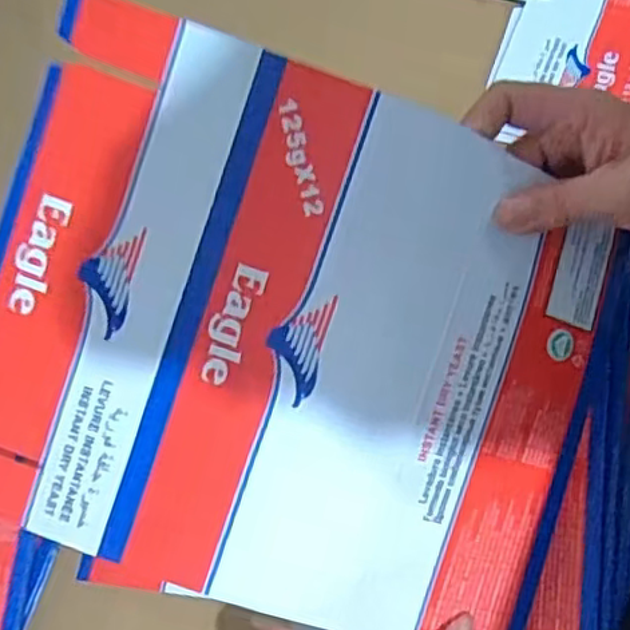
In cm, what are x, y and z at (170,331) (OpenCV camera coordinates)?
(-6.2, 0.7, 34.3)

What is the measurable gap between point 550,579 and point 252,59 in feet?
0.954

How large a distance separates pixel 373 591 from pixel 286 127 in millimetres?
213

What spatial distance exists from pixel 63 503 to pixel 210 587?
76 millimetres

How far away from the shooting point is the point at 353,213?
333 millimetres

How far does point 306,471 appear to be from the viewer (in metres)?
0.342

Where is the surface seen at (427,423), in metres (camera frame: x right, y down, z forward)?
(0.051, 0.050, 0.341)

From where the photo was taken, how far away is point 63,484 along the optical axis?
0.354m

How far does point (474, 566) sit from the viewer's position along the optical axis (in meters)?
0.355

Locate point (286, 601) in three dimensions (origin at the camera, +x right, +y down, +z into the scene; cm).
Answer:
(-1.2, 13.0, 34.5)

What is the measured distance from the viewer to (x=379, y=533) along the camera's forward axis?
1.135 ft

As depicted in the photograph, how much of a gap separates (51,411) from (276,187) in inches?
5.60

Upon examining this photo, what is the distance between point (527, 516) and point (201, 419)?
0.532 ft

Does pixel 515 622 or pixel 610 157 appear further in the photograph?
pixel 515 622

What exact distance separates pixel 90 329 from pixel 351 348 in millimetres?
115

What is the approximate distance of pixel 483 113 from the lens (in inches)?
13.10

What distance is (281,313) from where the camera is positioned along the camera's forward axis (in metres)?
0.334

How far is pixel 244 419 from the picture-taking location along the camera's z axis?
1.118 feet

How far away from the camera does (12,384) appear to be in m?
0.359
